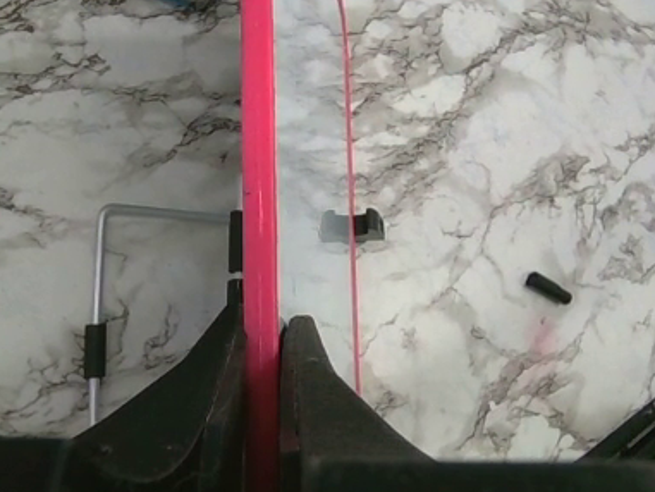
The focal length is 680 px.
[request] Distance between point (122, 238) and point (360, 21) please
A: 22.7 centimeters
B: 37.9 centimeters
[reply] A
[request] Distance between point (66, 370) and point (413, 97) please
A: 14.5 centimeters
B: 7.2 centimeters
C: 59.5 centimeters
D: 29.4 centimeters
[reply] D
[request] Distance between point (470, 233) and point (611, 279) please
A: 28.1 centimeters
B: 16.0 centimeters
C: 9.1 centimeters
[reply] B
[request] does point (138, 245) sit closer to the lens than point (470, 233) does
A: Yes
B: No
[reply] A
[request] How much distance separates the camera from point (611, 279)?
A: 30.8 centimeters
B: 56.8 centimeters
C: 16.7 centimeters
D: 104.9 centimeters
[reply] B
